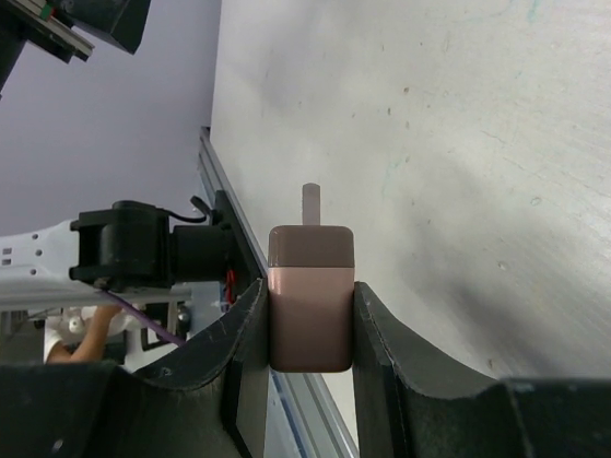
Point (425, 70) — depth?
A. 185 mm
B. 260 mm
A
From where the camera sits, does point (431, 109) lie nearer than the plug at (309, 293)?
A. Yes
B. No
B
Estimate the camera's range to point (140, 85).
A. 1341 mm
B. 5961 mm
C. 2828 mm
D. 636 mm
D
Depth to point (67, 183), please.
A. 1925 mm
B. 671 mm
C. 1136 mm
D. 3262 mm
B
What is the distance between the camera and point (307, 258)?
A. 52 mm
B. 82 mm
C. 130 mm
C
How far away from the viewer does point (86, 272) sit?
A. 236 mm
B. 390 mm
B
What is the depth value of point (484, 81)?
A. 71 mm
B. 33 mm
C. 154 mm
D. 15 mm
C
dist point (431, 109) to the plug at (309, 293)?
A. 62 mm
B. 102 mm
B
